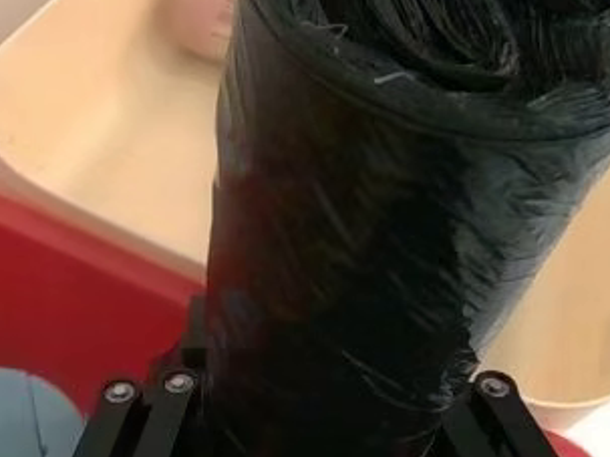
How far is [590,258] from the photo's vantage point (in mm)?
350

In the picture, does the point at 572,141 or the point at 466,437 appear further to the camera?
the point at 466,437

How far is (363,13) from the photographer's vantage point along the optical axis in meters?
0.098

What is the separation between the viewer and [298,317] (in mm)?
105

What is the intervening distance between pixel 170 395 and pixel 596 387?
17.5 cm

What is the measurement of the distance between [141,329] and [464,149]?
180 mm

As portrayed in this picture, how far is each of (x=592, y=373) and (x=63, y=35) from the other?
240mm

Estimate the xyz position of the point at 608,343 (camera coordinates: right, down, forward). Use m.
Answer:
(0.109, 0.041, 0.288)

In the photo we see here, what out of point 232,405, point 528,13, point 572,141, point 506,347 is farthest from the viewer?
point 506,347

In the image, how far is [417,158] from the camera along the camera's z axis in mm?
81

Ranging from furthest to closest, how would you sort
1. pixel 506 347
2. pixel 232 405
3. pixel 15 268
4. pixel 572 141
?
pixel 506 347 > pixel 15 268 > pixel 232 405 > pixel 572 141

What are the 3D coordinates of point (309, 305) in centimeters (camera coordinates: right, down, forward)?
(0.0, 1.0, 10.2)

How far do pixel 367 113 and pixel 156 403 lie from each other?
83 millimetres

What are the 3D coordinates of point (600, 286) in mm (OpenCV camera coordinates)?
(120, 24, 325)

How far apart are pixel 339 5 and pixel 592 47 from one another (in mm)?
31

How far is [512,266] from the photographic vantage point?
95mm

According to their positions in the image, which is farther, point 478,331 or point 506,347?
point 506,347

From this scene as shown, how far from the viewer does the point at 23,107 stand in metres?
0.304

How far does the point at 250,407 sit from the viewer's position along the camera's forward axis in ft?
0.403

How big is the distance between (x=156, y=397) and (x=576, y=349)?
0.715ft

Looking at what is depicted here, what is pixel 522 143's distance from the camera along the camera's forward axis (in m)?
0.079

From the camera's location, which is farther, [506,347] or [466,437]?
[506,347]

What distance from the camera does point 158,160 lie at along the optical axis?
0.376 meters
